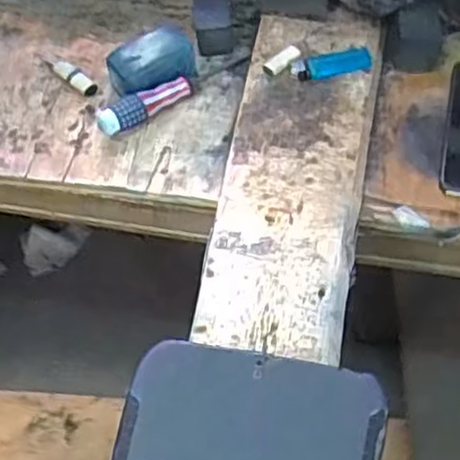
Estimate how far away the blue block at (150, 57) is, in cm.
72.9
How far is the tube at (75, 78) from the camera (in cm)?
75.3
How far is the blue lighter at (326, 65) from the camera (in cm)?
71.7
